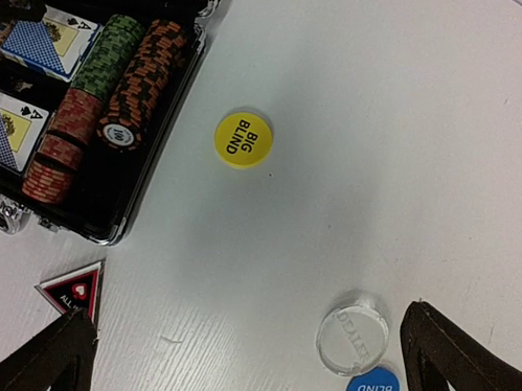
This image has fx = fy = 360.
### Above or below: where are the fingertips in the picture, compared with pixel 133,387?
above

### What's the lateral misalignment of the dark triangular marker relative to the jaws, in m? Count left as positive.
0.143

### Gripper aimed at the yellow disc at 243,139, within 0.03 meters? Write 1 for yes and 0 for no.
0

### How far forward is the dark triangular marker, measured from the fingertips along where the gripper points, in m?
0.125

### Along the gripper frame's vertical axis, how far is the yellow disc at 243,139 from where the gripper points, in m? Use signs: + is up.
-0.042

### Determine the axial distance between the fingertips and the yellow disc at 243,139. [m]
0.223

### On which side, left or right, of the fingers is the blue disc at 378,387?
right

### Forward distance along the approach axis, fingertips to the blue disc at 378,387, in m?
0.071

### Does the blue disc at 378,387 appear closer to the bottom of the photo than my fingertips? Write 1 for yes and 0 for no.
1

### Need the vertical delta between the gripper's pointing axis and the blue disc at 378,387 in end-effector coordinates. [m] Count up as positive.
-0.205

